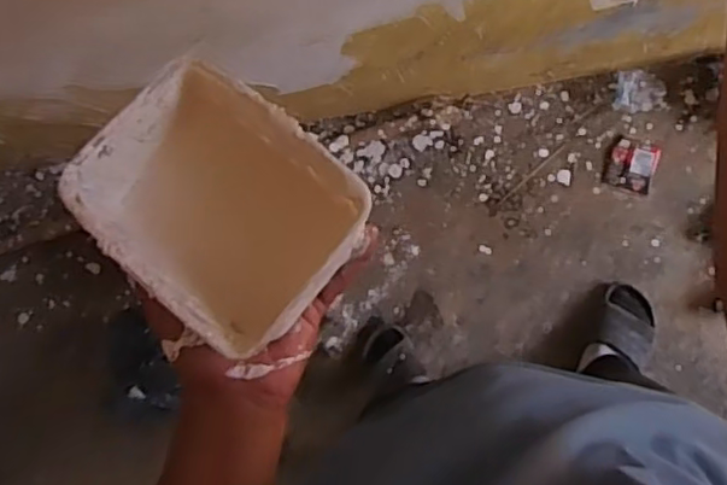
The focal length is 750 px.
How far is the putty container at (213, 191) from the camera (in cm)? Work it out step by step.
Endpoints: (114, 116), (316, 298)
Actual size ≈ 16.8 cm
Size in pixels = √((316 − 114)² + (298 − 116)²) = 272 px
Depth = focal length × actual size / size in pixels = 750 × 16.8 / 272 = 46.3 cm
